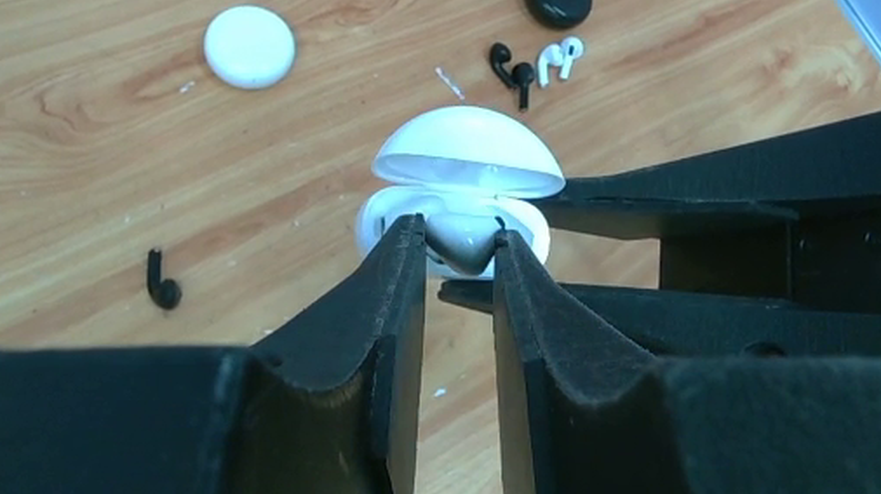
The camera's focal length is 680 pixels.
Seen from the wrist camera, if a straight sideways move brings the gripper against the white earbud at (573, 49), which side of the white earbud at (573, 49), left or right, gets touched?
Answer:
left
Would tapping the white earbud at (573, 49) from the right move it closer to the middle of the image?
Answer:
yes
